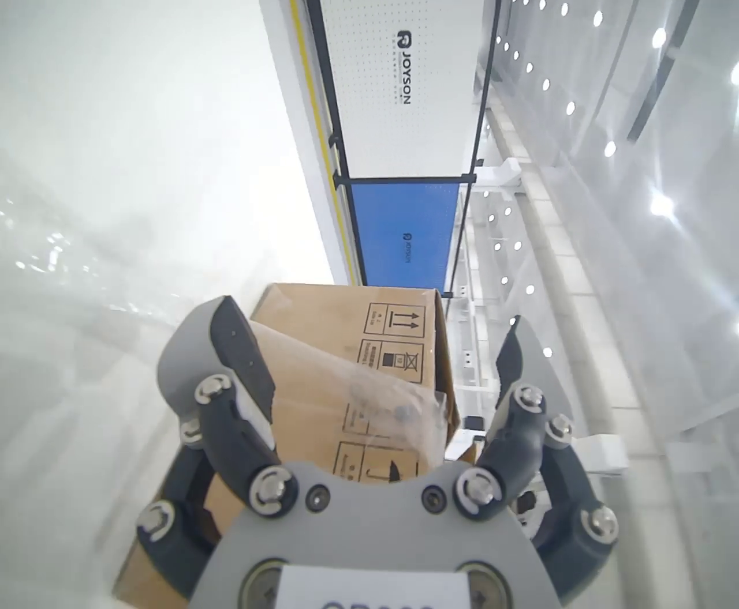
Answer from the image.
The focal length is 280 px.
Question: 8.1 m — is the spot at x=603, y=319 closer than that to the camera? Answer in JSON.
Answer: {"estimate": true}

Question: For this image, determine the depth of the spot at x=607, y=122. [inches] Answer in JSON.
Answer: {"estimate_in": 175.2}

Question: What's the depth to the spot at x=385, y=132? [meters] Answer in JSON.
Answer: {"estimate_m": 2.052}

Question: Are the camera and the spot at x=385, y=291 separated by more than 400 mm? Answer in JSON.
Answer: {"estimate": false}

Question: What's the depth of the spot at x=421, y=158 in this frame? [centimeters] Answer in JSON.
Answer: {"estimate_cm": 215.4}

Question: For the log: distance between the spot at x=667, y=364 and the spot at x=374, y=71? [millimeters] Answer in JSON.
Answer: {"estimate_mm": 5364}

